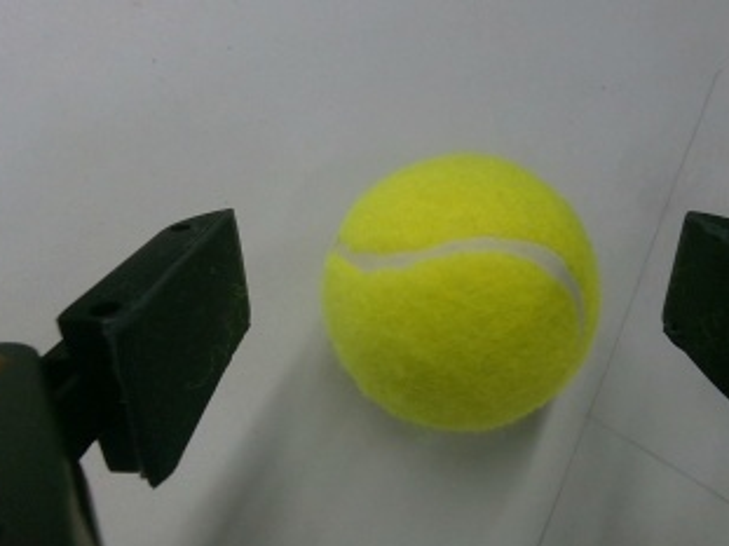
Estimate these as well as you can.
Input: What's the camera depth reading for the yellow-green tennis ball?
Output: ~0.097 meters
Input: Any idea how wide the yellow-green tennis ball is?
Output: ~0.061 meters
